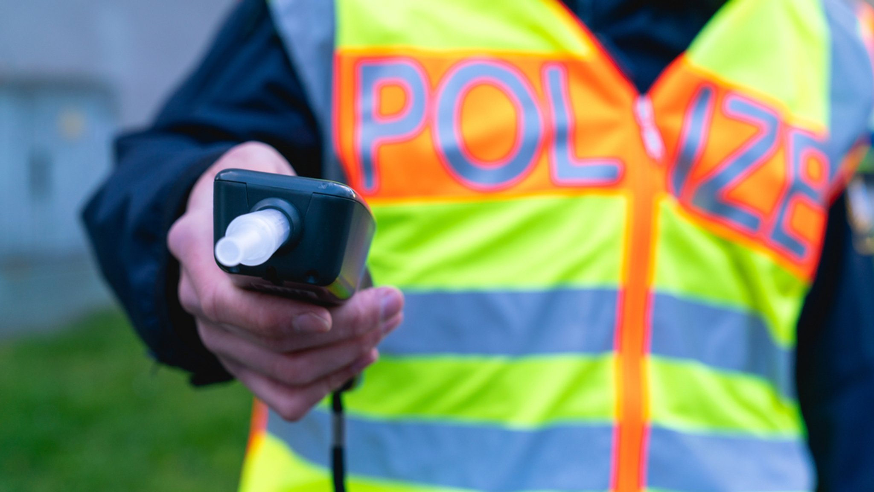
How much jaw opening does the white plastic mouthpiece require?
21 mm
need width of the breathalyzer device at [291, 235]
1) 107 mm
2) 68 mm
2) 68 mm
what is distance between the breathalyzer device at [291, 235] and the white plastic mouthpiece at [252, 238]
19 mm
